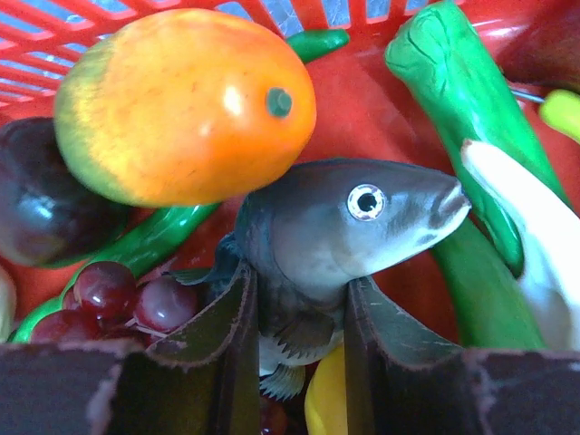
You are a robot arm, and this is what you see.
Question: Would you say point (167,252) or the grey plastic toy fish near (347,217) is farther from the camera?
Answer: point (167,252)

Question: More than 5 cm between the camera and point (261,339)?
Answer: yes

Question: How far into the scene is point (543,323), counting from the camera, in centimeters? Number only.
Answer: 12.0

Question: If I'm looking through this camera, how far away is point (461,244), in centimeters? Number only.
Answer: 13.3

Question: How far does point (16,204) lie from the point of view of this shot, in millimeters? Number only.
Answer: 148

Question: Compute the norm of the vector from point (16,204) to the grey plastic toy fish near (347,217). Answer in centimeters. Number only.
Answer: 12.3

